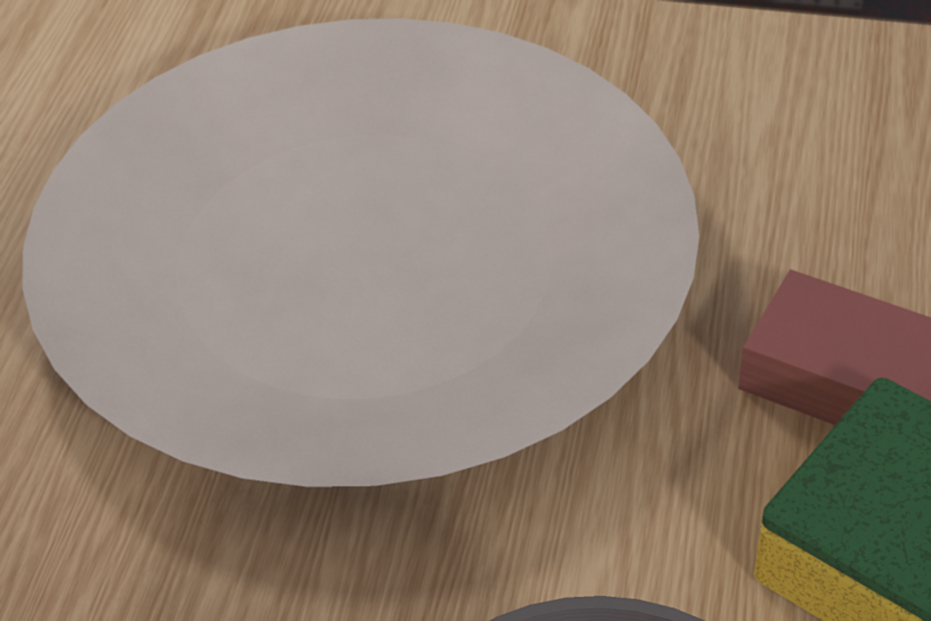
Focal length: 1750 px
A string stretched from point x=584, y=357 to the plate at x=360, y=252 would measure 0.088 meters.
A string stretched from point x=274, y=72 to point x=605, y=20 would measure 0.124 meters.
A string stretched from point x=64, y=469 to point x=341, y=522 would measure 0.083 meters.
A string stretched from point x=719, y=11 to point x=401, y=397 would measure 0.218 meters.
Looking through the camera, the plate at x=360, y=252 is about 0.550 meters away.
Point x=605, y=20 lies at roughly 0.636 meters from the camera.
